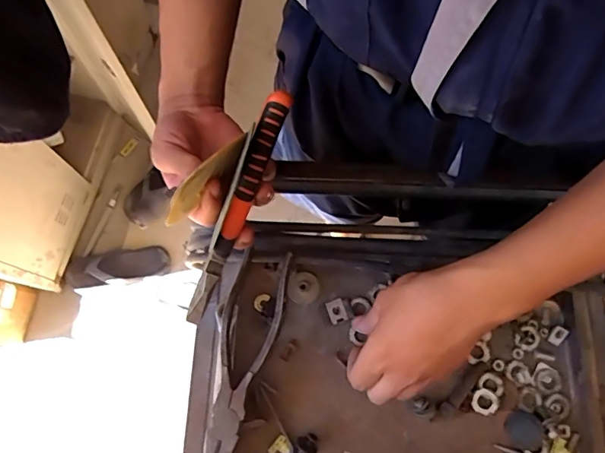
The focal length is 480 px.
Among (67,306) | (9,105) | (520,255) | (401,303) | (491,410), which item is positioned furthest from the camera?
(67,306)

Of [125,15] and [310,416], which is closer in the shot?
[310,416]

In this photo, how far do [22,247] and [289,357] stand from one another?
0.961 m

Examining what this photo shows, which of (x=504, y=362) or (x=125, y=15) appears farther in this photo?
(x=125, y=15)

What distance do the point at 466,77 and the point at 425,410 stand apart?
282mm

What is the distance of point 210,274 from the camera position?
1.233ft

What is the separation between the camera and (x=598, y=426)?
412 millimetres

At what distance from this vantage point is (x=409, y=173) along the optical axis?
452 mm

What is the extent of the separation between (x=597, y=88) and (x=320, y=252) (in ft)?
0.828

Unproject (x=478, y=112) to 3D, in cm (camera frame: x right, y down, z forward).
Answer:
(9.7, -6.3, 26.2)

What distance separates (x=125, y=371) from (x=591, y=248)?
1.358 m

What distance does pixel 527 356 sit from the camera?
0.429 meters

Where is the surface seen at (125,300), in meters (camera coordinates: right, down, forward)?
(-0.500, 0.209, 1.344)

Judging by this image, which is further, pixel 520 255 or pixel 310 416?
pixel 310 416

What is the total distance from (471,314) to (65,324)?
1.242 meters

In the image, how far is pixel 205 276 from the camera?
1.230 ft

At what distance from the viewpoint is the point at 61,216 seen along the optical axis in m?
1.275

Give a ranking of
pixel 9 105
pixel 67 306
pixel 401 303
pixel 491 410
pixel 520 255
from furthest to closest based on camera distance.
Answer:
pixel 67 306 > pixel 9 105 > pixel 491 410 > pixel 401 303 > pixel 520 255

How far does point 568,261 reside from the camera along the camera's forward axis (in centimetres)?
30.6

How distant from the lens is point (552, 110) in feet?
0.873

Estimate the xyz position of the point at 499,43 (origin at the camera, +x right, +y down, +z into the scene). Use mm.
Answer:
(96, -89, 232)

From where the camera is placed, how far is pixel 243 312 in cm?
44.8

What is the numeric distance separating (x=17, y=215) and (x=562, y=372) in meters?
1.113
